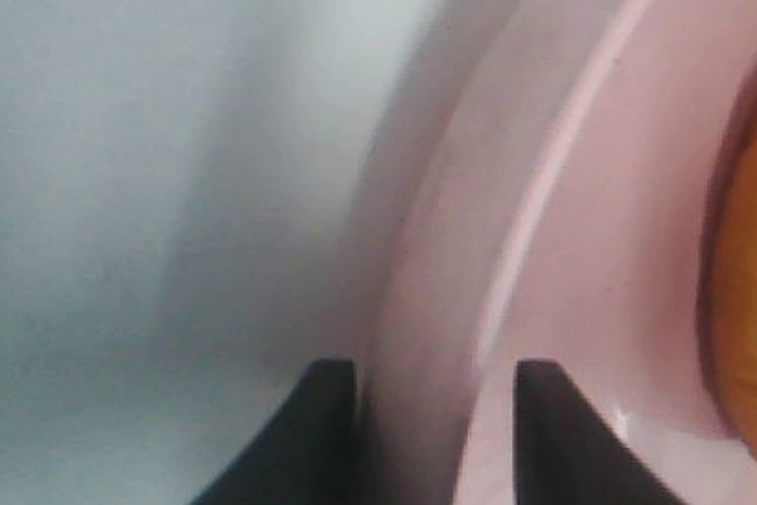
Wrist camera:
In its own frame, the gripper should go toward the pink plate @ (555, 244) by 1.9 cm to the right and 1.3 cm up.
